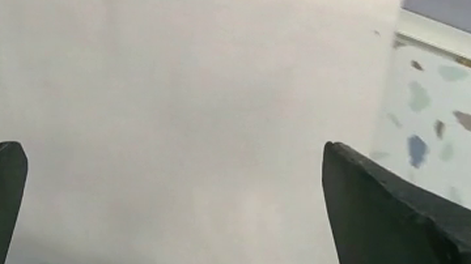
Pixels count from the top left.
Q1. Would moving the gripper 0.05 m in its pointing direction leave it still before the white cloth at (172,73)? (Y/N)
A1. Y

